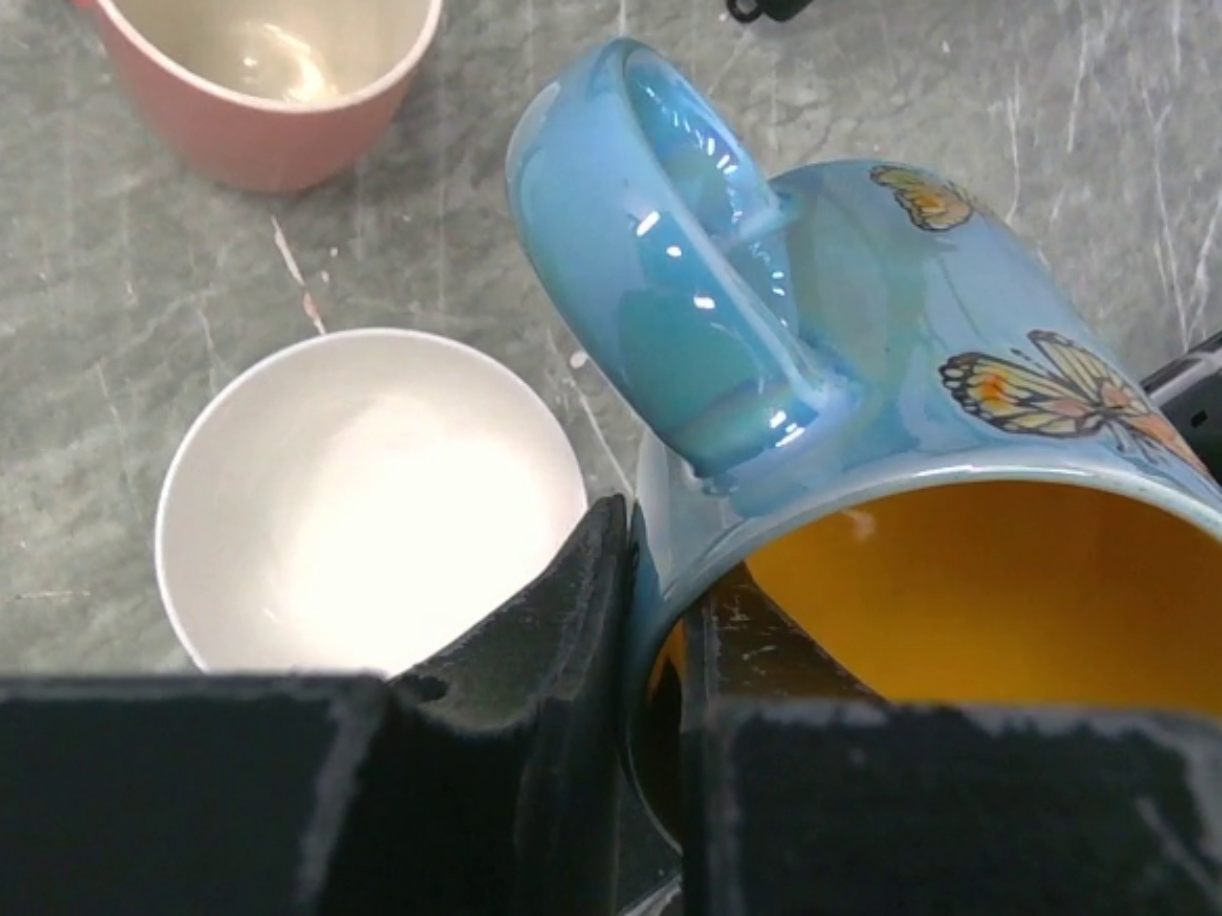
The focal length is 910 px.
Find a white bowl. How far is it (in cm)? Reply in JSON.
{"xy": [369, 506], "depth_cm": 28.8}
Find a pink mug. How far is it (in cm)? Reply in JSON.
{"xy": [265, 15], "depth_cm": 30.3}
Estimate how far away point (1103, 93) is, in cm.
52.7
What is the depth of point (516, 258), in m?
0.348
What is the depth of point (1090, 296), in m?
0.505
